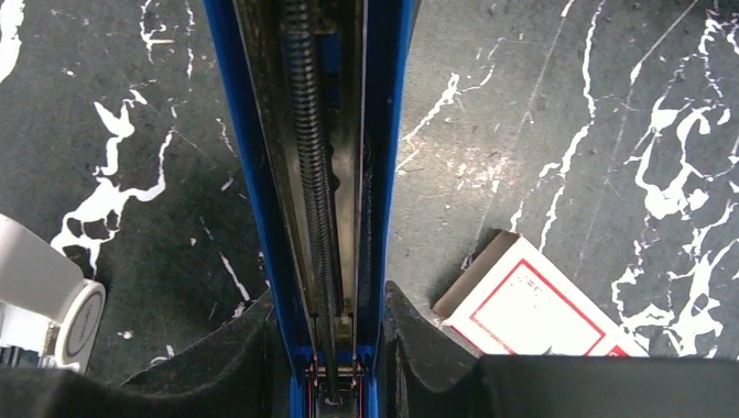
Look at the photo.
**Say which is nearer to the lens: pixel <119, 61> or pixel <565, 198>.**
pixel <119, 61>

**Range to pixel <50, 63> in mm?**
144 mm

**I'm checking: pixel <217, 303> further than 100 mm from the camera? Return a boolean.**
true

